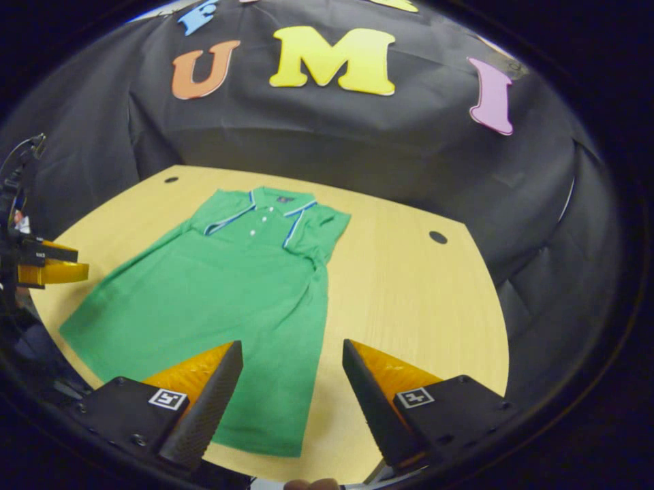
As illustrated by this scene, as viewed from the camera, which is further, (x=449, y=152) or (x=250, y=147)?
(x=250, y=147)

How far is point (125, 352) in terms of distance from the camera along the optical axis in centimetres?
15.7

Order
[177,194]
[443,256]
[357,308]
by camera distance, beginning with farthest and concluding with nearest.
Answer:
[177,194] → [443,256] → [357,308]

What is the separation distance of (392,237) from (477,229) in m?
0.397

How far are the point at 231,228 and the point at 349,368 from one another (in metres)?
0.382

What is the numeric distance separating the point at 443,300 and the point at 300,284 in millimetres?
256

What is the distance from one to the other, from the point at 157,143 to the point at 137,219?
511 millimetres

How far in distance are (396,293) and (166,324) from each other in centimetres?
35.2

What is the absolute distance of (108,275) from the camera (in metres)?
0.236

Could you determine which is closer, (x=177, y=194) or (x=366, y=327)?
(x=366, y=327)

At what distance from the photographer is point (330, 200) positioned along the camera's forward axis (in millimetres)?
596

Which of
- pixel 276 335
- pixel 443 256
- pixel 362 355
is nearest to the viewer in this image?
pixel 362 355

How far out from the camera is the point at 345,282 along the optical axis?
34.9cm

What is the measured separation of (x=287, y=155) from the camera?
2.034 feet

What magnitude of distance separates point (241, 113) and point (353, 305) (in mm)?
680

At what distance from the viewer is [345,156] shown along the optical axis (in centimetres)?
58.9

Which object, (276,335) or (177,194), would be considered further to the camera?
(177,194)

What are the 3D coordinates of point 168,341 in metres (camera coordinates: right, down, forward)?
(-0.193, 0.141, 0.197)

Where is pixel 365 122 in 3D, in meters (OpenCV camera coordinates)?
(0.120, -0.373, 0.506)

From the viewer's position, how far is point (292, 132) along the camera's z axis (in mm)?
563

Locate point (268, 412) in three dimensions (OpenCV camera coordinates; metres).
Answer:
(-0.050, 0.200, 0.160)

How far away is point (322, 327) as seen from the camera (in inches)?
10.57

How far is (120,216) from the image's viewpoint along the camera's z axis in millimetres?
395
